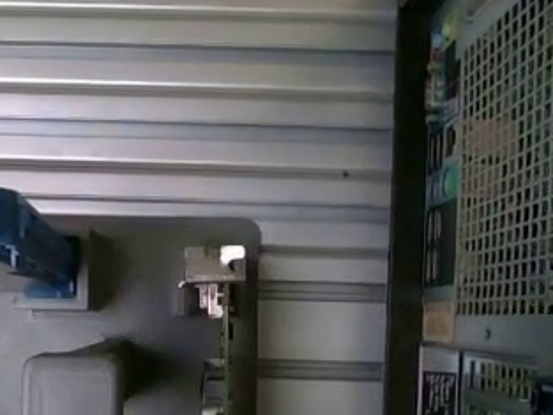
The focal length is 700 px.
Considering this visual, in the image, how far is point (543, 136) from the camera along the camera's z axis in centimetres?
24.1

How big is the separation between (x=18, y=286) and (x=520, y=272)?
201 mm

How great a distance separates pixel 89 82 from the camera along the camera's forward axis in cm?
35.5

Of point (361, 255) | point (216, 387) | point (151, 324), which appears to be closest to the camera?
point (216, 387)

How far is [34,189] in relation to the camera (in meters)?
0.342

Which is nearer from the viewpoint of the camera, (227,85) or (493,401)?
(493,401)

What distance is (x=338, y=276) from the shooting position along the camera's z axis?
35.4cm

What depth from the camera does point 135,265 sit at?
1.102ft

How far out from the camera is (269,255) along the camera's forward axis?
35.2cm

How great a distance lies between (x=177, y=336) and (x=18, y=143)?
12.7 cm

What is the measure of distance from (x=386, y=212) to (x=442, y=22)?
91 mm

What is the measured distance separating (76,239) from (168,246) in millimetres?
54

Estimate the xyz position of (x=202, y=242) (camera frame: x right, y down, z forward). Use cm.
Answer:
(-3.7, 1.8, 34.3)

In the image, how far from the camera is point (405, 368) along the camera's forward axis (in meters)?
0.336

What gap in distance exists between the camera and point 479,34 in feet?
0.987

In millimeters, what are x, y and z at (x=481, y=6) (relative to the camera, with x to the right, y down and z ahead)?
(81, -80, 306)

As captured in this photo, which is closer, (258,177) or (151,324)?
(151,324)

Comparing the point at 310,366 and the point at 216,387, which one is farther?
the point at 310,366

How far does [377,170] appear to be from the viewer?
0.366m

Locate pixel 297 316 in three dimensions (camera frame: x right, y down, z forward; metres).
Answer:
(0.010, 0.055, 0.348)

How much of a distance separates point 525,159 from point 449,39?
0.317 feet

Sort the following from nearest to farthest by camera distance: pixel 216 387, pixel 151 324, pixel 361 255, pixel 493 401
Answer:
1. pixel 216 387
2. pixel 493 401
3. pixel 151 324
4. pixel 361 255

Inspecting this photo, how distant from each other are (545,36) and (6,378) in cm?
26.5
